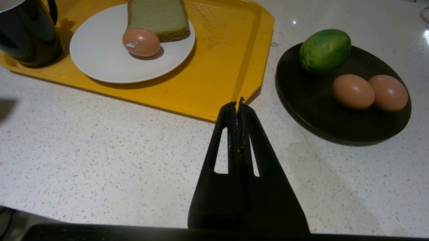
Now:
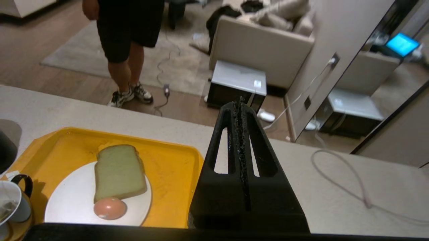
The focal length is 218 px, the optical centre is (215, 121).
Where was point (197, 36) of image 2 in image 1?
out of view
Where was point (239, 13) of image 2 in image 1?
out of view
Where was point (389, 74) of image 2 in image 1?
out of view
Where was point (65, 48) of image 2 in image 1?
out of view
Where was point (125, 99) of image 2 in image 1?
hidden
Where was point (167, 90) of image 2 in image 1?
hidden
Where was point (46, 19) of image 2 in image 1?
out of view
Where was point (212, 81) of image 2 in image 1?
out of view
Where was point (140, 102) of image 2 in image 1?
hidden
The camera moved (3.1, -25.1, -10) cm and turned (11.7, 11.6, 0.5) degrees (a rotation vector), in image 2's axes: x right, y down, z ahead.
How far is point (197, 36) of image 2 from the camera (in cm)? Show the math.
Match in image 1: out of view, so can't triangulate
Depth by eye: about 271.2 cm
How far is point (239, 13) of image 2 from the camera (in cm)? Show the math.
Match in image 1: out of view, so can't triangulate
Depth by eye: about 232.1 cm
